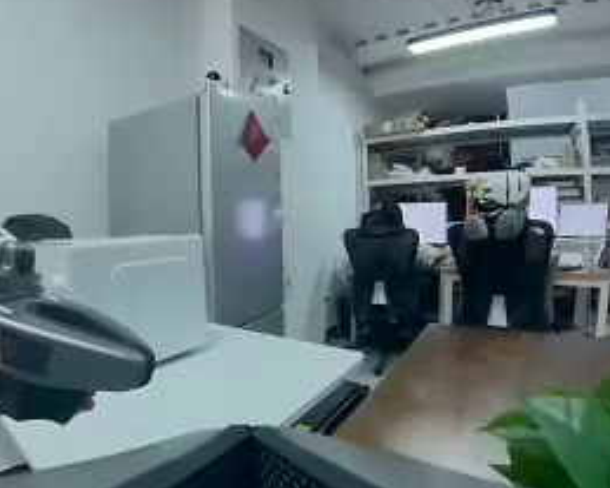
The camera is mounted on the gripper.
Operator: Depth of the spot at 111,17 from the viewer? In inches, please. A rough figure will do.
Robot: The camera is 54 in from the spot at 111,17.
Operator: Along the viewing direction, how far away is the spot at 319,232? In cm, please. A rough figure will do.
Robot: Roughly 260 cm.
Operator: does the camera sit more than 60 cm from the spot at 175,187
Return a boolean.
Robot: True
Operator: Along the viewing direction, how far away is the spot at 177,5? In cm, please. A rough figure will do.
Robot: 170 cm or so.
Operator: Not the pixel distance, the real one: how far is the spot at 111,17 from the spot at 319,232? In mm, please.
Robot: Around 1849 mm.
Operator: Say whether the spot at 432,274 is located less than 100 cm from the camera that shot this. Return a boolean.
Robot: False
